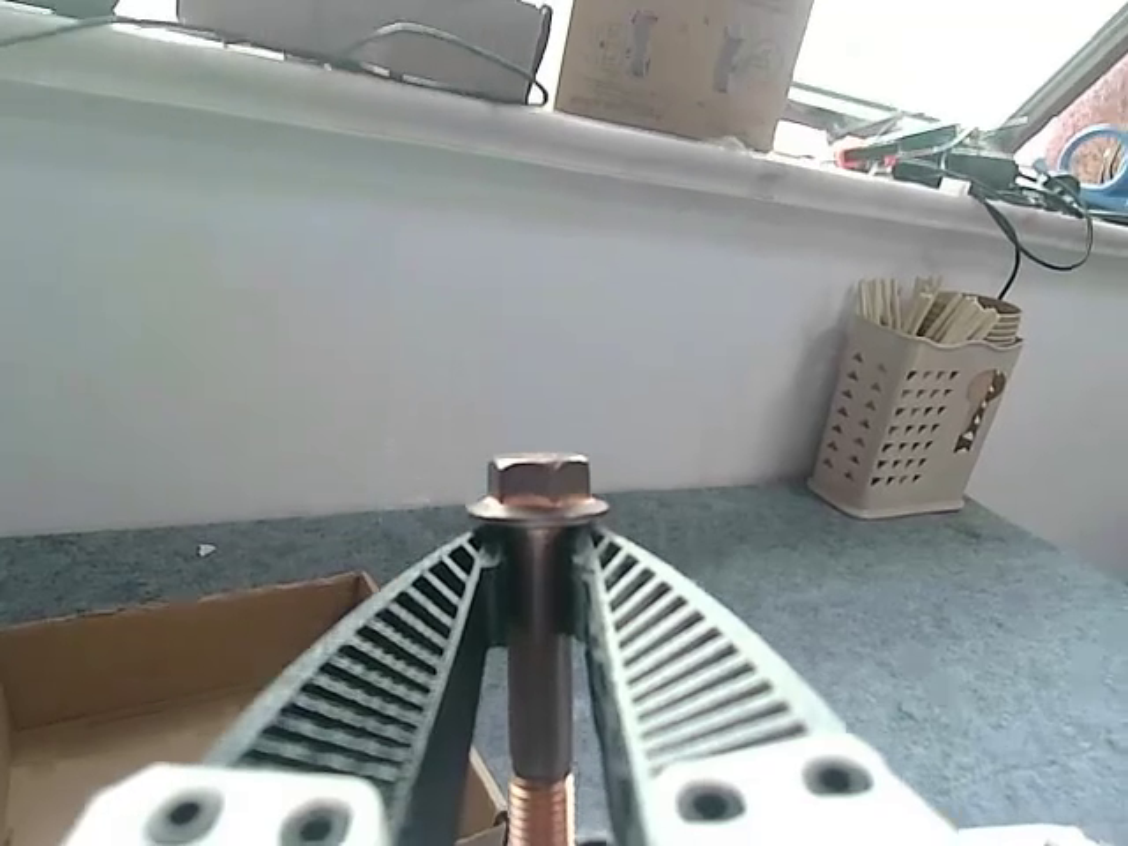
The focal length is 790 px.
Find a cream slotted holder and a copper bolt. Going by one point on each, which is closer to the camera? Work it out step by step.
Cream slotted holder: pixel (913, 415), depth ≈ 64.1 cm
Copper bolt: pixel (538, 653), depth ≈ 11.2 cm
Comparison: 11.2 < 64.1
Answer: copper bolt
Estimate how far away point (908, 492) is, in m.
0.683
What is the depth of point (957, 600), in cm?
56.9
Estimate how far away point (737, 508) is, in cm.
64.5
